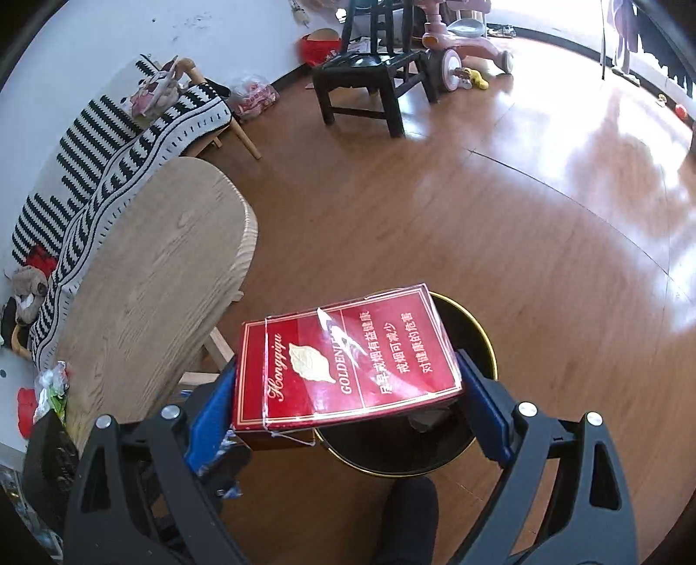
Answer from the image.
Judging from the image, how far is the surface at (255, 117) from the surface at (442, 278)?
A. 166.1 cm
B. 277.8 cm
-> A. 166.1 cm
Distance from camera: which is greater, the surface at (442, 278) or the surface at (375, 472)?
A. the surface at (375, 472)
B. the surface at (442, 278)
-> B. the surface at (442, 278)
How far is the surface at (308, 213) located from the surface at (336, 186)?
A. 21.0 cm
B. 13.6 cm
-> B. 13.6 cm
